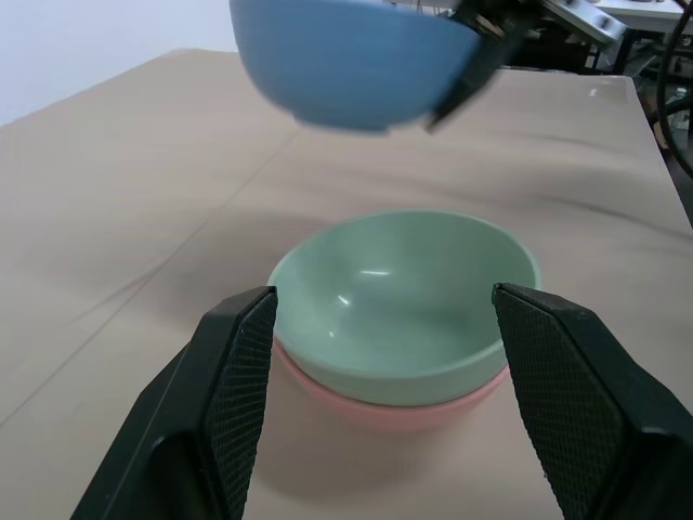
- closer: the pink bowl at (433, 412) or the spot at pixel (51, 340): pink bowl at (433, 412)
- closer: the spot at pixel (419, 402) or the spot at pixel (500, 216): spot at pixel (419, 402)
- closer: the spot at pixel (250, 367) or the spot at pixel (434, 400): spot at pixel (250, 367)
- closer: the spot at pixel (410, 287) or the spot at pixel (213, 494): spot at pixel (213, 494)
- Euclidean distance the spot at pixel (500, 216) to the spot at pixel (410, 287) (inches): 6
